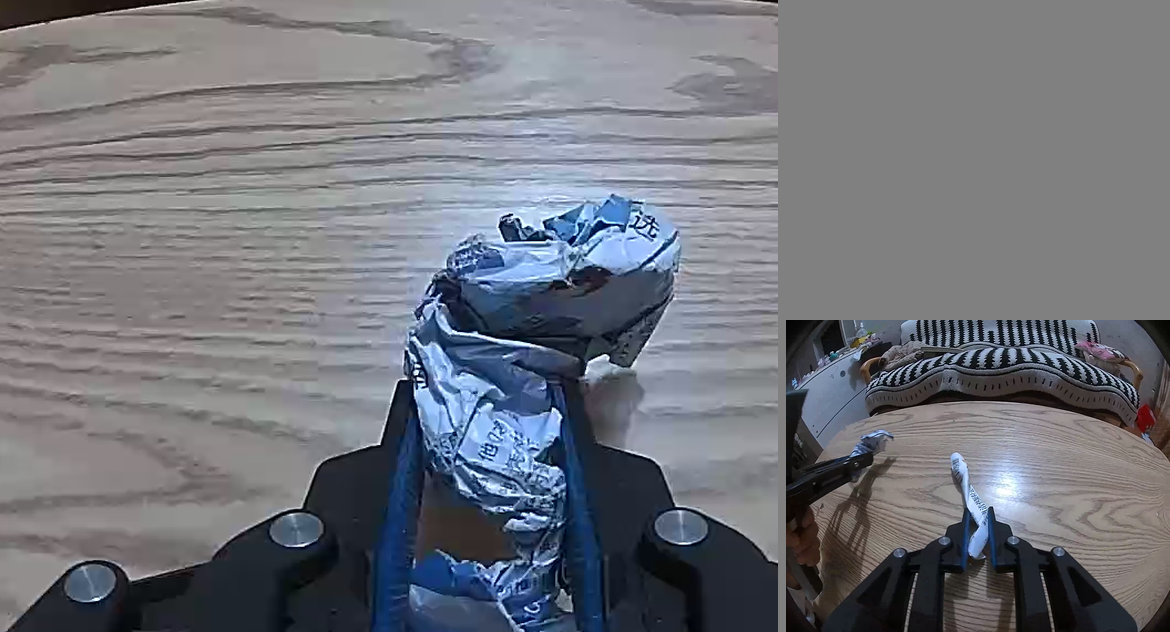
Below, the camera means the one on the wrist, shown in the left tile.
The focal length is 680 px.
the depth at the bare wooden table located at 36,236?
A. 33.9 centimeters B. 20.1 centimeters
B
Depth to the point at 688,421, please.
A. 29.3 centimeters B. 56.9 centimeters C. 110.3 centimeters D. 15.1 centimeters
D
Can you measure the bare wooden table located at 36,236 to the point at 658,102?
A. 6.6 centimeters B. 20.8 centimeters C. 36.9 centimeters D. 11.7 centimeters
B
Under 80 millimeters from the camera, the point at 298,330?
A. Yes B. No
B
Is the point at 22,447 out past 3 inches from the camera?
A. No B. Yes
B
